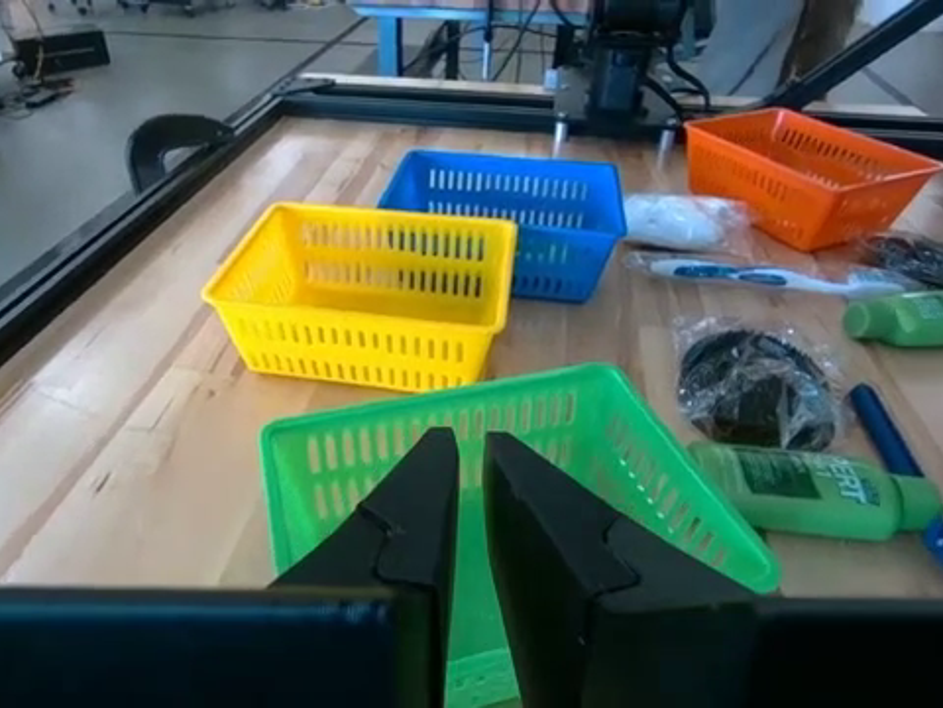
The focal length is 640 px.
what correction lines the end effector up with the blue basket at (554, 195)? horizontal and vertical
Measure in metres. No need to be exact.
right by 0.10 m / up by 0.01 m
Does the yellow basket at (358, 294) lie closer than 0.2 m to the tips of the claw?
no
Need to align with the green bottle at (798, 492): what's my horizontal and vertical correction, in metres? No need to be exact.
right by 0.15 m / down by 0.09 m
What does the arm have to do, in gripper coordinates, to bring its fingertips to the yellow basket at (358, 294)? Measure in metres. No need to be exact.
left by 0.05 m / down by 0.05 m / forward by 0.33 m
